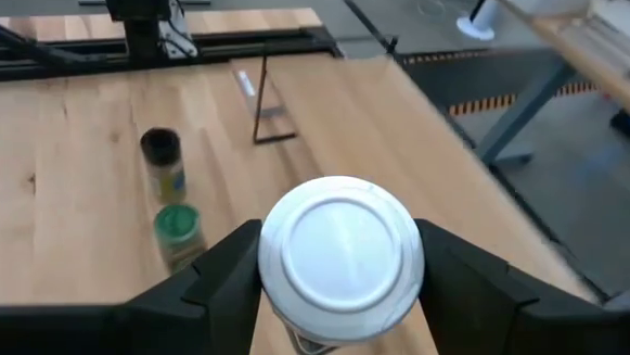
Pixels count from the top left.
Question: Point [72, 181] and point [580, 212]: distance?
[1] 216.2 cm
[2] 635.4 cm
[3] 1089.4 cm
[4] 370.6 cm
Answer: [1] 216.2 cm

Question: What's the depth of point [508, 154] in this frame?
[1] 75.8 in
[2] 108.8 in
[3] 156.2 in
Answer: [1] 75.8 in

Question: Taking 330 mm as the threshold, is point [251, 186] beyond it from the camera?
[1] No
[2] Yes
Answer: [2] Yes

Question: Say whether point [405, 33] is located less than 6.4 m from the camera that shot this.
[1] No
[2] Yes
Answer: [2] Yes

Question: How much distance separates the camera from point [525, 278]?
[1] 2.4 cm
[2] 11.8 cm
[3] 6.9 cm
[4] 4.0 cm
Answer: [3] 6.9 cm

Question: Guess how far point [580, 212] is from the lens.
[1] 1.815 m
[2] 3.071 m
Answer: [1] 1.815 m

